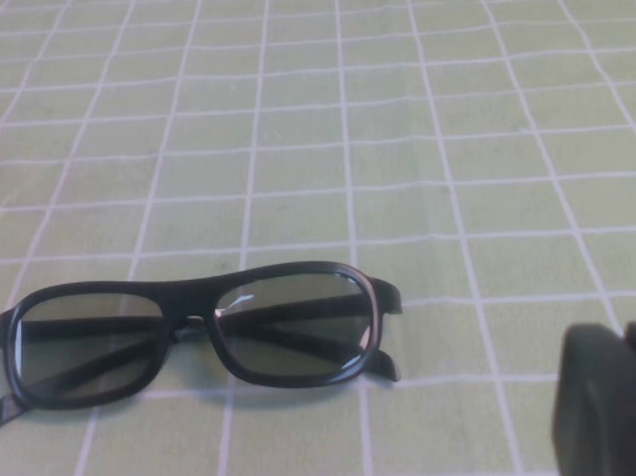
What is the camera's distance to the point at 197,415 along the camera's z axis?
0.963 feet

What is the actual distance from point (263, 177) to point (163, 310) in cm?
12.7

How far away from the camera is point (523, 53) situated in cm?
48.6

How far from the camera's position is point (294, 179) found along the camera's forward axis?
404 mm

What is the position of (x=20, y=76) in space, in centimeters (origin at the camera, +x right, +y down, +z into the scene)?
(-18.8, -10.3, 51.3)

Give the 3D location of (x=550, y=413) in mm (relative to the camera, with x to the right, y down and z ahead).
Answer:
(81, 61, 281)

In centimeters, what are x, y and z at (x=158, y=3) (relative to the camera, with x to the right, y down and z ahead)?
(-11.5, -17.0, 58.7)

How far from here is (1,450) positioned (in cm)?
28.9

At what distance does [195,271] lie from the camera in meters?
0.356

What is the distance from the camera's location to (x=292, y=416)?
0.289 meters

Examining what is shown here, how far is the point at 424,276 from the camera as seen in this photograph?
0.341m

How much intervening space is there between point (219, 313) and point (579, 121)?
23.3cm

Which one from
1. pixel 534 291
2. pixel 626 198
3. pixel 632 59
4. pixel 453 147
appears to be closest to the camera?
pixel 534 291

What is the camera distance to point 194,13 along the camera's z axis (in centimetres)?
56.7

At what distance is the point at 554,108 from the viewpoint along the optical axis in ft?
1.428

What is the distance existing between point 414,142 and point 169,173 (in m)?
0.129

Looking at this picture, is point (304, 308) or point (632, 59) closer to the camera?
point (304, 308)

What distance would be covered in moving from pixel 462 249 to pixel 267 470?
0.134 metres

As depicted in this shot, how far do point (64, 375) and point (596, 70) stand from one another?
33.3cm

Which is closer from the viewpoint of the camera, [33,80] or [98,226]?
[98,226]

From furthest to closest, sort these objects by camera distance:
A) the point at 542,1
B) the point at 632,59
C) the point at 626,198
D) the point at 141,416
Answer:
1. the point at 542,1
2. the point at 632,59
3. the point at 626,198
4. the point at 141,416

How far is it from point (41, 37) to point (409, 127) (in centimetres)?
28.0

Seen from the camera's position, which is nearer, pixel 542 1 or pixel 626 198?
pixel 626 198
